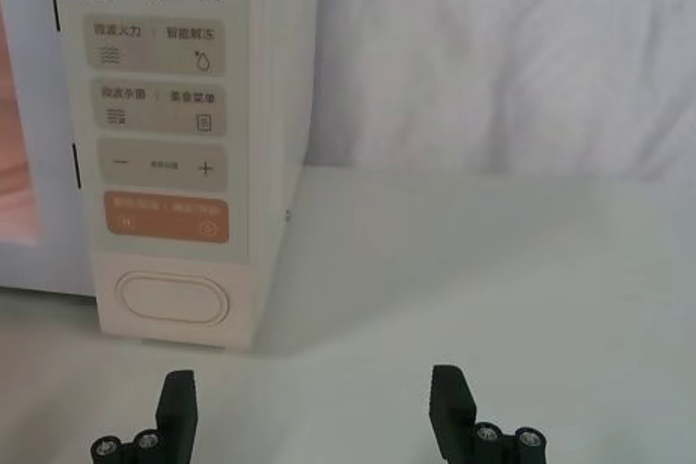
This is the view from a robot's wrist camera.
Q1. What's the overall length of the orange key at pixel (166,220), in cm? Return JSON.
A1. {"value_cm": 5.8}

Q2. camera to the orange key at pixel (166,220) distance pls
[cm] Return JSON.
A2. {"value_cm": 27.3}

